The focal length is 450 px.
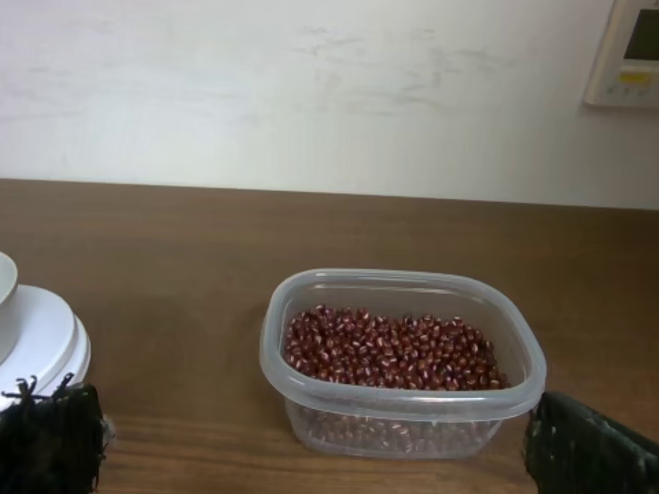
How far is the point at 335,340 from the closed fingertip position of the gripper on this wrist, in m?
0.200

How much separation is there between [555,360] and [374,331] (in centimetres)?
16.3

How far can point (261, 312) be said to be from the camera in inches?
15.32

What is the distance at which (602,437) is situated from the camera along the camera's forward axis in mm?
73

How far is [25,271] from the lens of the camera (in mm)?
423

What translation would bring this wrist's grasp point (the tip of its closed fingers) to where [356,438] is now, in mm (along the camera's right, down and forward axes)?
(17, 74, 158)

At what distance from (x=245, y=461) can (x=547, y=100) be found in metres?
0.540

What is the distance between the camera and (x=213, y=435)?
0.279 meters

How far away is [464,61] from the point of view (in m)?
0.540

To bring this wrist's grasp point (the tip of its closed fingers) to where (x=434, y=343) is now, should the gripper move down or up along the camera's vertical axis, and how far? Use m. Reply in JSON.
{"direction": "down", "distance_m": 0.030}

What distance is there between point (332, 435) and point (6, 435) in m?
0.210

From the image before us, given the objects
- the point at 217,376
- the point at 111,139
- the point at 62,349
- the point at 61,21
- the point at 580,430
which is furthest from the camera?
the point at 111,139

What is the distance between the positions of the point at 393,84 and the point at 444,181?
15.0 cm

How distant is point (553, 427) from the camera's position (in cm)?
8.7

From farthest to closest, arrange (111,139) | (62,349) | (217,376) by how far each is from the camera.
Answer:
(111,139) > (217,376) > (62,349)

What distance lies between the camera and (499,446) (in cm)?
28.5

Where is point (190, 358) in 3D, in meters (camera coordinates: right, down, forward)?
(-0.106, 0.085, 0.336)

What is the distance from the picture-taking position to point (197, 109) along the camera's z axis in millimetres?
566

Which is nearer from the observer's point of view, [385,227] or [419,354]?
[419,354]

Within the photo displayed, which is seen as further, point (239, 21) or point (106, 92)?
point (106, 92)

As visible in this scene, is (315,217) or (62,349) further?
(315,217)

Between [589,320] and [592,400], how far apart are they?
0.105 metres

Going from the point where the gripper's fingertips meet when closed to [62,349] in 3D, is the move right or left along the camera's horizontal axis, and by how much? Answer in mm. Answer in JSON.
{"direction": "left", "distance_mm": 173}

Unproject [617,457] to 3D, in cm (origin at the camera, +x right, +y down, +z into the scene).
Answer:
(4.4, 3.3, 6.9)

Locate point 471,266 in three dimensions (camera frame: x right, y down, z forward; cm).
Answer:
(15.0, 2.1, 47.5)

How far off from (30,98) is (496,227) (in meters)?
0.614

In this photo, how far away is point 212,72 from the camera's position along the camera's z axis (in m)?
0.545
